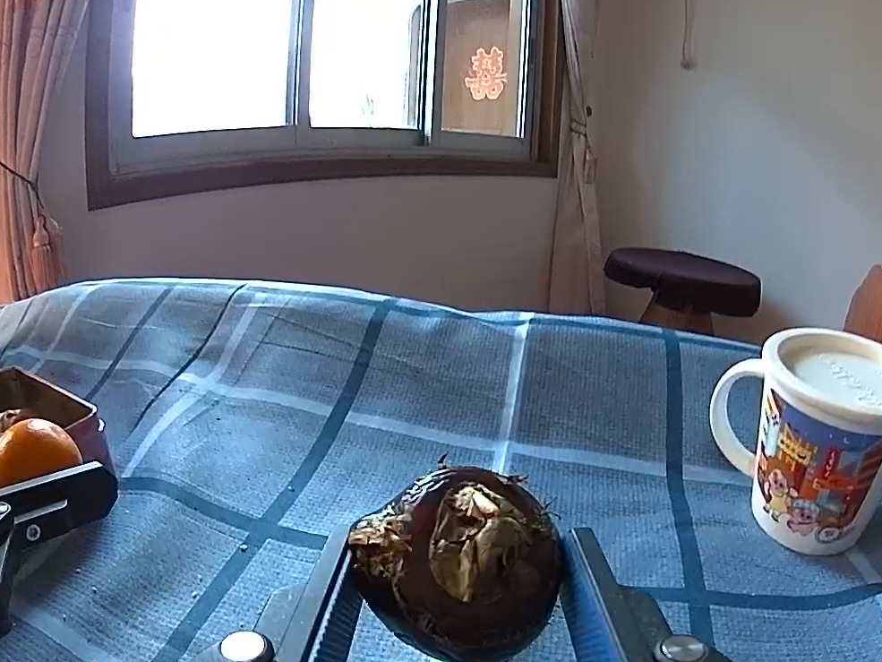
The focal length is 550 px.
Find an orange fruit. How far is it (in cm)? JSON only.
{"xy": [30, 451], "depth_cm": 13.4}
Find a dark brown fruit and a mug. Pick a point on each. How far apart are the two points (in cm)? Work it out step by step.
Dark brown fruit: at (458, 559), depth ≈ 10.2 cm
Mug: at (842, 406), depth ≈ 20.0 cm
Offset in the image plane ≈ 17.1 cm
Depth offset = 20.0 − 10.2 = 9.8 cm
Total distance = √(offset in the image plane² + depth offset²) = √(17.1² + 9.8²) = 19.7 cm
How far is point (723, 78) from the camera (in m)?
1.850
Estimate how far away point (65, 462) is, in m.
0.144
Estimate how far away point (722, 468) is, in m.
0.307
